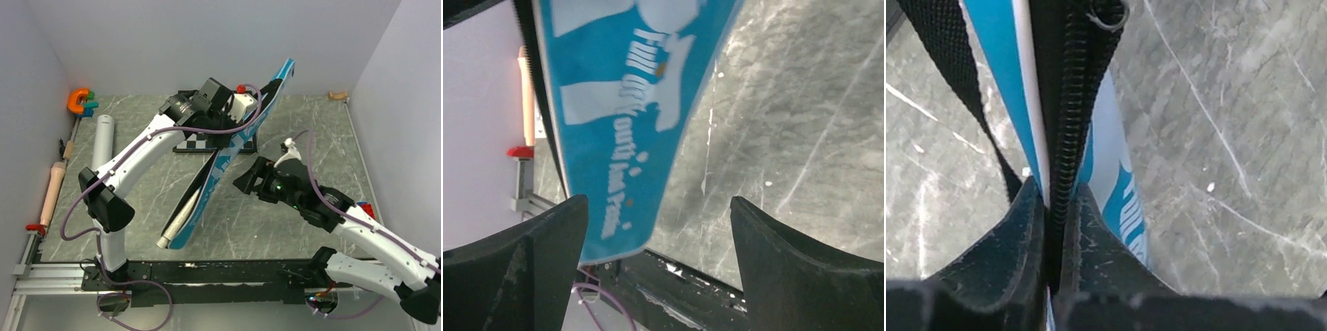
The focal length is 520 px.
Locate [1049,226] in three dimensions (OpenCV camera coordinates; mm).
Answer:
(-12, 13, 109)

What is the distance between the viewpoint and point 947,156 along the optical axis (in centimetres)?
38.5

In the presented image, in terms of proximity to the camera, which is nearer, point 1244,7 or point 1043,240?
point 1043,240

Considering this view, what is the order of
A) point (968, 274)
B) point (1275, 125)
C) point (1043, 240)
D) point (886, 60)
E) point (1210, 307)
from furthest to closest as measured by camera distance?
1. point (1275, 125)
2. point (886, 60)
3. point (1043, 240)
4. point (968, 274)
5. point (1210, 307)

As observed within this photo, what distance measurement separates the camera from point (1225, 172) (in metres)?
0.40

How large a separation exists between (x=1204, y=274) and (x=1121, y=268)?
1.163 feet

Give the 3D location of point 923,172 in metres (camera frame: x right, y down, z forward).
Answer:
(-0.139, 0.005, 0.387)

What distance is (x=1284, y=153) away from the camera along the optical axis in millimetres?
404

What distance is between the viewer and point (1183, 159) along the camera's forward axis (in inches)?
15.71

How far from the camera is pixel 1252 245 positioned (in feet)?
1.38

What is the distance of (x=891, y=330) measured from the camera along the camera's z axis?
0.109ft

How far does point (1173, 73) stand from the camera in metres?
0.38

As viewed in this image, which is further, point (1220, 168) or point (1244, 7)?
point (1220, 168)

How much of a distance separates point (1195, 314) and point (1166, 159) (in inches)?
14.39

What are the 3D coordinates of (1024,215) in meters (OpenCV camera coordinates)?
(-0.018, 0.011, 0.111)

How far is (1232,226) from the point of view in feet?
1.36

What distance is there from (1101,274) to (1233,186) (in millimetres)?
340

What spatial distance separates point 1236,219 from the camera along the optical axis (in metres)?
0.41

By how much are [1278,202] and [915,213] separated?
0.928 ft

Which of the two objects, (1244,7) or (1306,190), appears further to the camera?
(1306,190)

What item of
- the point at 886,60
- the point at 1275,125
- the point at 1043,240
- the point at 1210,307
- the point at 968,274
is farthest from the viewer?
the point at 1275,125

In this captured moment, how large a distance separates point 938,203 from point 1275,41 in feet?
0.92

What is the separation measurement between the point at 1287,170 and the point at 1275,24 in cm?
11.2
